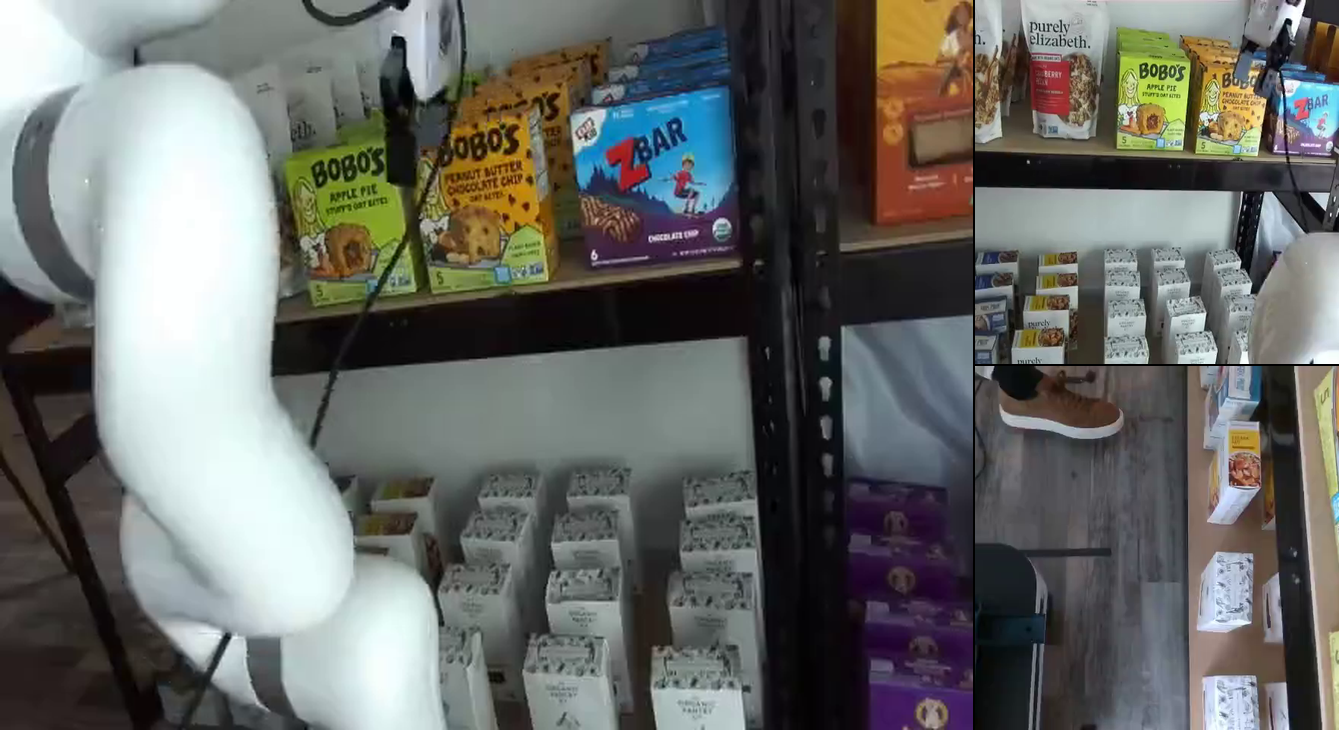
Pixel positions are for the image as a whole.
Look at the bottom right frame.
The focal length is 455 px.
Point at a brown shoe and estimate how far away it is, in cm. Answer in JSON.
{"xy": [1064, 413], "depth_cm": 102.9}
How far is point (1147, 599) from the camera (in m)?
1.018
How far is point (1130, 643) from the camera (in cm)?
99.7
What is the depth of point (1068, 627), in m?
1.010
